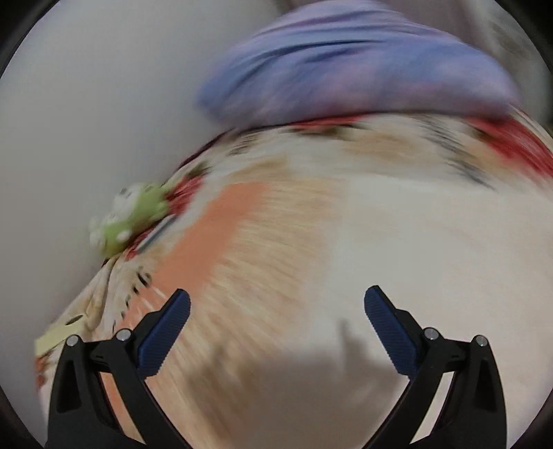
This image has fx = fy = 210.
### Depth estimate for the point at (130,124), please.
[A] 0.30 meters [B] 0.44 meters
[B]

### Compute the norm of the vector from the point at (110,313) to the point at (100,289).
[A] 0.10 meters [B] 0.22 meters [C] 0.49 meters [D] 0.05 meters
[A]

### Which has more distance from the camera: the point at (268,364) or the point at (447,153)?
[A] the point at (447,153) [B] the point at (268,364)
[A]

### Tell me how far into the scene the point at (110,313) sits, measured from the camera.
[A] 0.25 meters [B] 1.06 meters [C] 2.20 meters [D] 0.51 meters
[A]

